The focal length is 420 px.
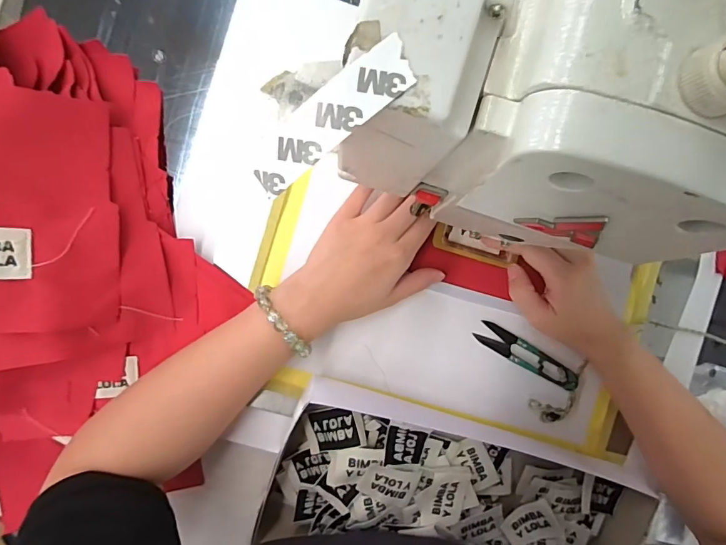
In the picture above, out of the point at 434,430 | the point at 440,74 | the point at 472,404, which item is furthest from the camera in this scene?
the point at 472,404

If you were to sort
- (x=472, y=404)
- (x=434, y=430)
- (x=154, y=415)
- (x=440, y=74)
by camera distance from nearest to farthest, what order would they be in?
(x=440, y=74) → (x=154, y=415) → (x=434, y=430) → (x=472, y=404)

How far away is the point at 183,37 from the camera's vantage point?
0.359 metres

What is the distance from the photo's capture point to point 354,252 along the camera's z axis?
32.6cm

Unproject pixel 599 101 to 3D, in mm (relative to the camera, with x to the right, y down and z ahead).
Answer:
(68, -49, 117)

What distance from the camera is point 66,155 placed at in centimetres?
31.2

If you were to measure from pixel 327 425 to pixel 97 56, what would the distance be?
0.351 m

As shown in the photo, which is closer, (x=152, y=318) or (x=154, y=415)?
(x=154, y=415)

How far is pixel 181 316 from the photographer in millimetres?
355

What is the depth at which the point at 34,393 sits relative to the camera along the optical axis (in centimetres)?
32.7

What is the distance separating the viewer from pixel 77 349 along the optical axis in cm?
32.4

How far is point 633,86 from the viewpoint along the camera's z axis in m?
0.116

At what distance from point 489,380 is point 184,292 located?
276 millimetres

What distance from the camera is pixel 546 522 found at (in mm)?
370

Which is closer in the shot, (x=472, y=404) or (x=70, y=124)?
(x=70, y=124)

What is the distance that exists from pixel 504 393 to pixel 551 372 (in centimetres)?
5.0

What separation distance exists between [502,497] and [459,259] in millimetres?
223

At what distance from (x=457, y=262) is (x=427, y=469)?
17.9 centimetres

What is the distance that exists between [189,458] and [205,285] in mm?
134

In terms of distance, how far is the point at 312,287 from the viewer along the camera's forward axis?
318 millimetres

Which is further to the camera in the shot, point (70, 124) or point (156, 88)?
point (156, 88)

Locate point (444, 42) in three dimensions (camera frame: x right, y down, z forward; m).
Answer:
(0.024, -0.067, 0.122)

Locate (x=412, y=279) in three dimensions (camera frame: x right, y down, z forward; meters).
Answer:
(0.043, 0.006, 0.352)
